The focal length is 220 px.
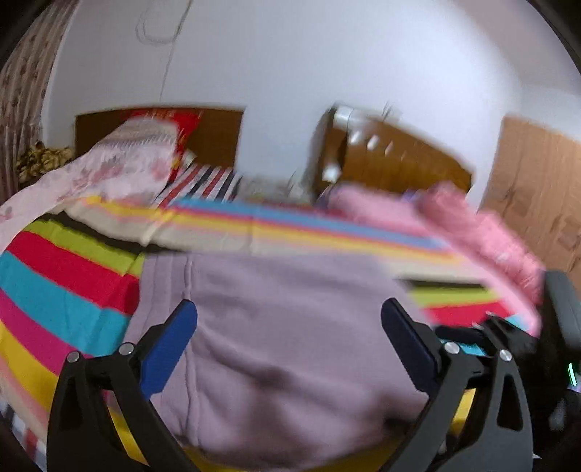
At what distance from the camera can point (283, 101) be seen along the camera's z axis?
52.32 inches

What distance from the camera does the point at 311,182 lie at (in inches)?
64.87

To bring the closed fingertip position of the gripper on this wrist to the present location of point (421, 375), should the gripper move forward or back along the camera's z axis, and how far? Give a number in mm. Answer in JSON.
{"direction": "back", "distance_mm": 72}

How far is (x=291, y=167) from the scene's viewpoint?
1580mm

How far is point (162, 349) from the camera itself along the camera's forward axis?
0.227 feet

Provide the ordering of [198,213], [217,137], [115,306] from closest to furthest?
[115,306]
[198,213]
[217,137]

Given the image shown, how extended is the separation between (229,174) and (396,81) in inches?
60.16

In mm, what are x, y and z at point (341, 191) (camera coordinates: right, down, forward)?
(314, -289, 1311)

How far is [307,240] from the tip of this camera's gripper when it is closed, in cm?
29.8

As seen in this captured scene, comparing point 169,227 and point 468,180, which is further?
point 468,180

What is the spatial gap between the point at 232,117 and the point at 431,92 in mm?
1754

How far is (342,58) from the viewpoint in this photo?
121.0cm

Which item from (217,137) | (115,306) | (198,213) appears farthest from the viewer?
(217,137)

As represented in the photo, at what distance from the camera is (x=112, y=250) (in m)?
0.256

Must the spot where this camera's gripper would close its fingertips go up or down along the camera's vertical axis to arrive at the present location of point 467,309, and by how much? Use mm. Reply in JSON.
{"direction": "down", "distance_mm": 97}

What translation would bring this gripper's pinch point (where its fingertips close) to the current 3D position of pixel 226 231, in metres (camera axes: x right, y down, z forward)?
(-0.112, -0.048, 0.258)

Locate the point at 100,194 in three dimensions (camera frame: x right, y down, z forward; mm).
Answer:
(-732, -172, 623)

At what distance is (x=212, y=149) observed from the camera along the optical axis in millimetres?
1384

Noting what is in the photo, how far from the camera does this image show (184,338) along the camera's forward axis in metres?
0.089

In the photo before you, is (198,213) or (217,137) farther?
(217,137)

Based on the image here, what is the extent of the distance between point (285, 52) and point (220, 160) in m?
0.912

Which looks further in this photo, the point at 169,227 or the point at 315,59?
the point at 315,59

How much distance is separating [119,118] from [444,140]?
9.082ft

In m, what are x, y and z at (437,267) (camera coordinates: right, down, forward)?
(0.347, 0.067, 0.440)

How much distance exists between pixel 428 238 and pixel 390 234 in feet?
0.588

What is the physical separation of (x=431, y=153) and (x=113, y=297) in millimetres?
2187

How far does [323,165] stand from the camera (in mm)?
1501
